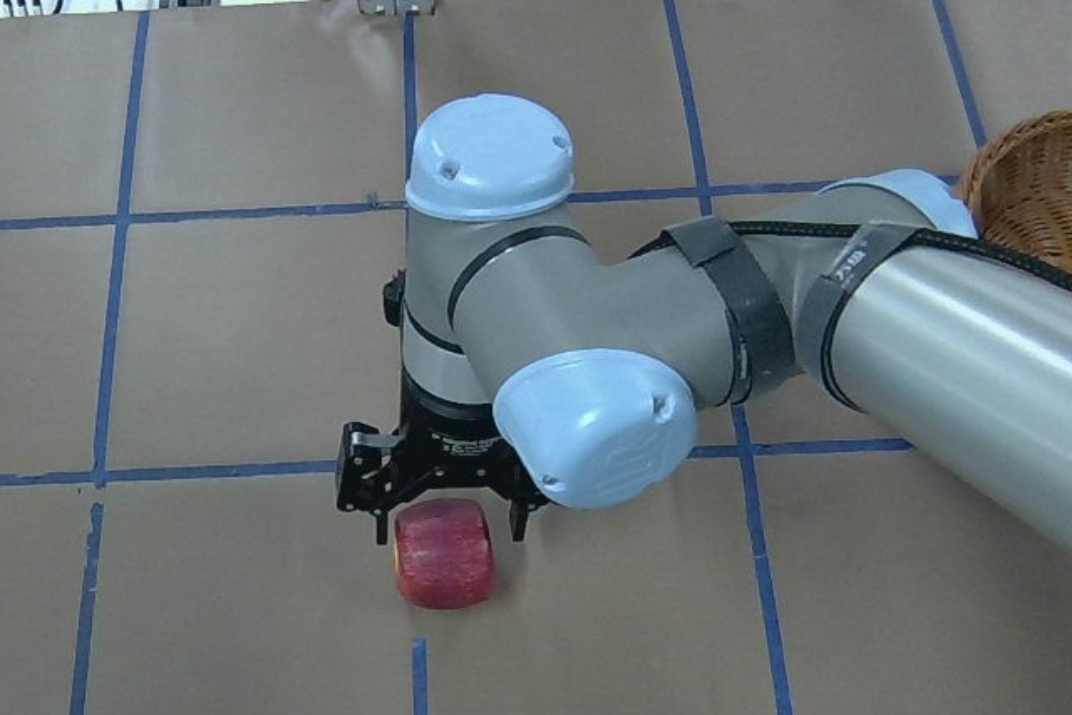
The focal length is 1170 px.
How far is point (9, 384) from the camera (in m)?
0.937
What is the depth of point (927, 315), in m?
0.431
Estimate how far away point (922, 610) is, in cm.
81.8
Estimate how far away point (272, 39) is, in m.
1.067
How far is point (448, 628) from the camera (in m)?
0.829
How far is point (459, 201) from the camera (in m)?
0.526
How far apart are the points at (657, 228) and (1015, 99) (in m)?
0.338
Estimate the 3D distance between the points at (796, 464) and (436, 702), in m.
0.321
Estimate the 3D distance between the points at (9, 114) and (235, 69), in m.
0.206
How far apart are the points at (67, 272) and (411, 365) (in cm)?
45.5
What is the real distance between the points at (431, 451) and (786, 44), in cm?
60.8
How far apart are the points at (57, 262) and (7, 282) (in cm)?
4.5
